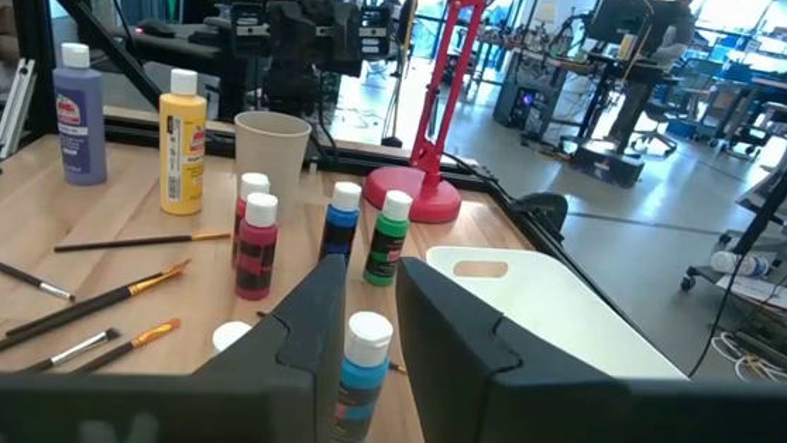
Q: What distance lies between the blue bottle @ x=361, y=378 and the tips of the gripper?
A: 7.0 in
